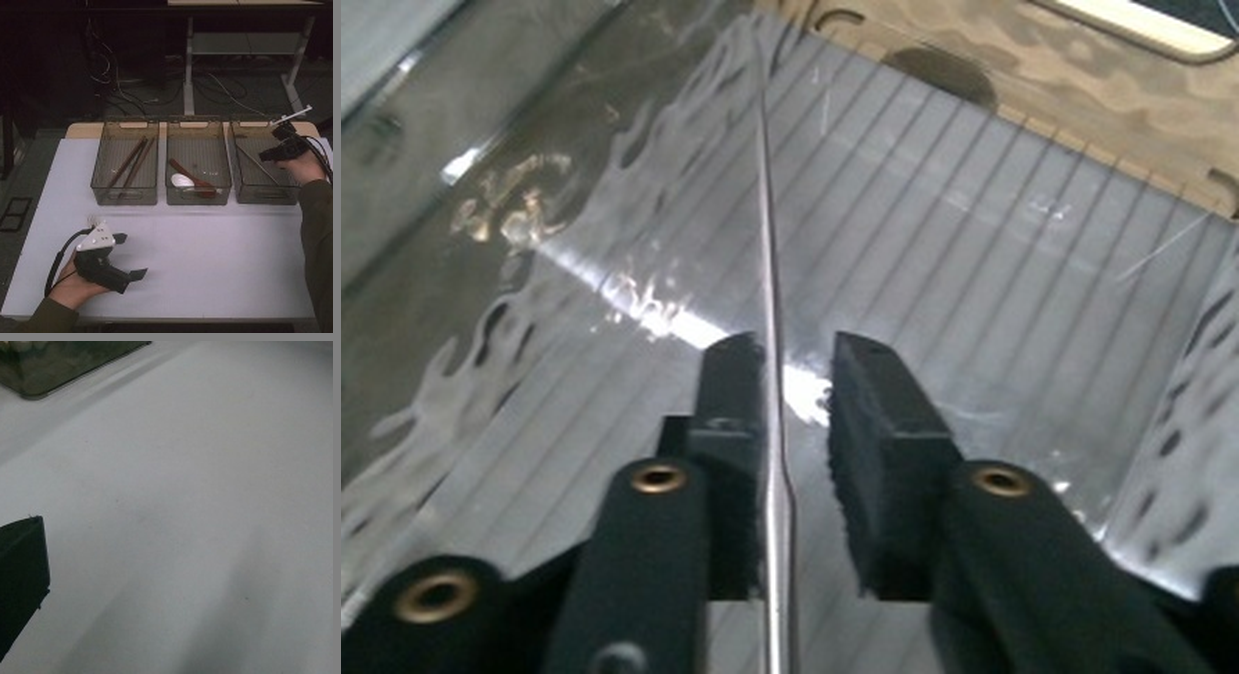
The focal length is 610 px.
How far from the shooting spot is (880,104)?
0.20 metres

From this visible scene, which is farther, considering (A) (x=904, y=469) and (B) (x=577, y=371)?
(B) (x=577, y=371)

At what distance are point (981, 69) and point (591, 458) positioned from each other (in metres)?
0.17

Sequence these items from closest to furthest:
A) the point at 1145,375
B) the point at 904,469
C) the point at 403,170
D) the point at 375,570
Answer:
1. the point at 904,469
2. the point at 403,170
3. the point at 375,570
4. the point at 1145,375

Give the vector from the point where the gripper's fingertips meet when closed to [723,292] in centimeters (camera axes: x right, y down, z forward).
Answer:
(-1.8, -1.9, 6.5)

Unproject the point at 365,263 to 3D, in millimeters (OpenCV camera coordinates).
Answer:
(-91, -16, 122)

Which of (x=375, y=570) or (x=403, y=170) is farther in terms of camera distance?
(x=375, y=570)

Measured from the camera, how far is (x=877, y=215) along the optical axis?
19.0 centimetres

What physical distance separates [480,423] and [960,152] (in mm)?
166

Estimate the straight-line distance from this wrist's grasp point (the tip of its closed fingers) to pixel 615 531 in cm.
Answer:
5.6

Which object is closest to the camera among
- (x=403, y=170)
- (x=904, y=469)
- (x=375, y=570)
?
(x=904, y=469)

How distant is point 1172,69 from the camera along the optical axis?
18.1 cm

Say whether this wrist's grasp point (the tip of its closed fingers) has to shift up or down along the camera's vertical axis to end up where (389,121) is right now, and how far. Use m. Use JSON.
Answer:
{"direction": "up", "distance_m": 0.048}

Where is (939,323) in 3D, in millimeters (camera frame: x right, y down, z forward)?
(42, -4, 179)

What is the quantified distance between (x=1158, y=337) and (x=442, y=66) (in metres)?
0.19

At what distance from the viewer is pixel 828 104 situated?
8.00 inches

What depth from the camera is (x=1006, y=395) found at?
173 mm

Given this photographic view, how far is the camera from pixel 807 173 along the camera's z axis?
7.62 inches

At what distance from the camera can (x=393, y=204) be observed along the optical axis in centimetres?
12.1

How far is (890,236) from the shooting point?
0.615 feet

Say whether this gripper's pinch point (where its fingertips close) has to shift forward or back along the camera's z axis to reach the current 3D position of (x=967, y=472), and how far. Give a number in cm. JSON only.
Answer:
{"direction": "back", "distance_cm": 3.8}

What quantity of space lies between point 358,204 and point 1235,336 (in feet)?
0.69

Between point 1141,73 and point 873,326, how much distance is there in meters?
0.11

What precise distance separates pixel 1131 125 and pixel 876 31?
86 mm

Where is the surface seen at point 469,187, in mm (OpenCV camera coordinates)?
(-78, -36, 140)

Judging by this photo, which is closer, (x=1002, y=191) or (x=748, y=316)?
(x=748, y=316)

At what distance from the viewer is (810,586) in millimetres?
152
